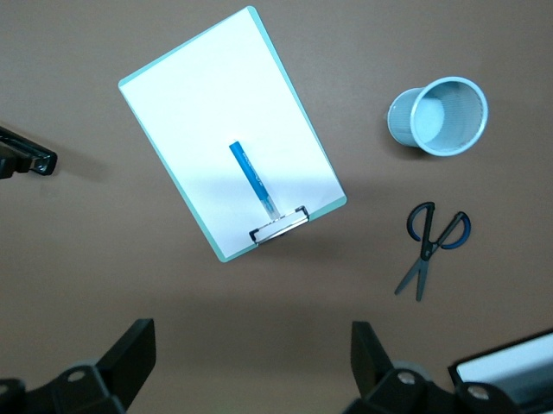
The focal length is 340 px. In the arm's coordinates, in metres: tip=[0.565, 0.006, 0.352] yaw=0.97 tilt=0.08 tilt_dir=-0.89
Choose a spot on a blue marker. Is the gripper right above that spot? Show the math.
Blue marker: pixel (237, 150)
Where the gripper would land: (274, 202)
Gap right in the image ≈ -0.053 m
Gap up in the image ≈ 0.079 m
Image right, in the arm's axes = (cos(yaw), sin(yaw)) = (cos(0.97), sin(0.97)) = (0.565, 0.825)
Image up, in the arm's axes = (-sin(yaw), cos(yaw)) = (-0.825, 0.565)
Move = gap right × image right + gap up × image up = -0.053 × (0.565, 0.825) + 0.079 × (-0.825, 0.565) = (-0.095, 0.001) m
Goal = tip + move = (0.565, 0.006) + (-0.095, 0.001) = (0.470, 0.007) m
Distance to move = √((-0.095)² + 0.001²) = 0.095 m
Lined up (within 0.02 m)? 0.095 ≥ 0.02, so no
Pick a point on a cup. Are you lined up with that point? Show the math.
Cup: pixel (441, 118)
Where the gripper would land: (274, 202)
Gap right in the image ≈ 0.237 m
Gap up in the image ≈ 0.120 m
Image right, in the arm's axes = (cos(yaw), sin(yaw)) = (cos(0.97), sin(0.97)) = (0.565, 0.825)
Image up, in the arm's axes = (-sin(yaw), cos(yaw)) = (-0.825, 0.565)
Move = gap right × image right + gap up × image up = 0.237 × (0.565, 0.825) + 0.120 × (-0.825, 0.565) = (0.035, 0.263) m
Goal = tip + move = (0.565, 0.006) + (0.035, 0.263) = (0.600, 0.269) m
Distance to move = √(0.035² + 0.263²) = 0.265 m
Lined up (within 0.02 m)? 0.265 ≥ 0.02, so no
